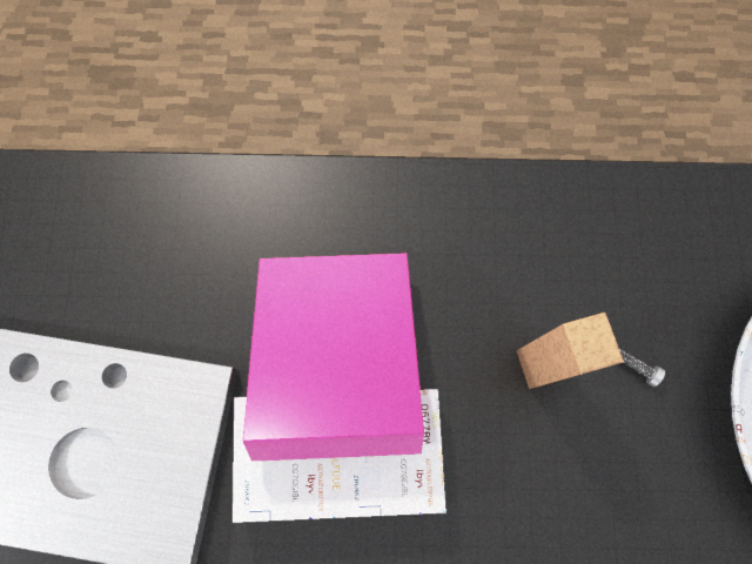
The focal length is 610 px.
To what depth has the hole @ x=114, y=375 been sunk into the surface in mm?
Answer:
12
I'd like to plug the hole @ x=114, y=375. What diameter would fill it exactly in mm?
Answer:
14
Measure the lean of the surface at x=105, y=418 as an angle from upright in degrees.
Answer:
90
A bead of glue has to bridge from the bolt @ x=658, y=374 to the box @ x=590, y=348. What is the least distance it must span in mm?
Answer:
27
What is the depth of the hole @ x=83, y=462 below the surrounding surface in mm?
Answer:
6
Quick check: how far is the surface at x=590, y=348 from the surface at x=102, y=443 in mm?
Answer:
255
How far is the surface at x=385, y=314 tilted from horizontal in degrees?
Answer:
23
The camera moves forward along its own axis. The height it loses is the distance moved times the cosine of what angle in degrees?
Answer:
14
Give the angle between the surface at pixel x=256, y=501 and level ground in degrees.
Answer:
0
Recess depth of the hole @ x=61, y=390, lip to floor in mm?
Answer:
5
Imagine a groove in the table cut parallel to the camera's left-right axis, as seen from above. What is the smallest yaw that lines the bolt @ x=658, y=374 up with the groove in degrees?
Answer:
33
